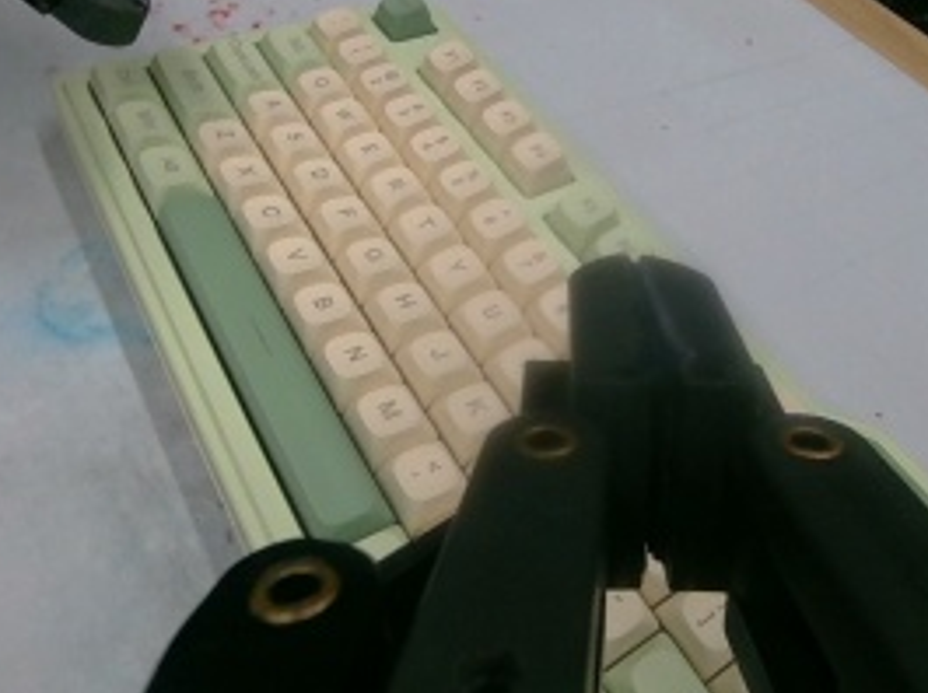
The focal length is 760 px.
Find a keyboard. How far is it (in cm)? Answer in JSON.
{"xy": [355, 208], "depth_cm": 22.6}
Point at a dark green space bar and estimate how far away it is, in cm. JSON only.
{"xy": [323, 474], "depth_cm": 17.3}
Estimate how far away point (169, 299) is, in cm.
20.3
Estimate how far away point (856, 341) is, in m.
0.275
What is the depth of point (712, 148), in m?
0.335
